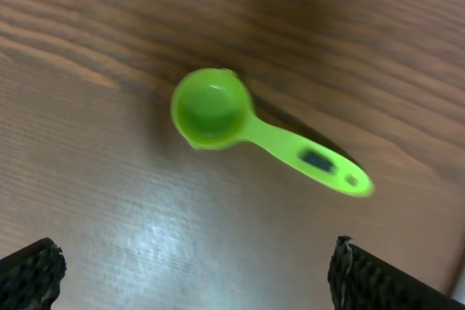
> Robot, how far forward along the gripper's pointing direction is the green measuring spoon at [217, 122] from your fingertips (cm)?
9.5 cm.
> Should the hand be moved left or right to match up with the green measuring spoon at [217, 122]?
Right.
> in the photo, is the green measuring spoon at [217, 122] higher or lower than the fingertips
Higher.
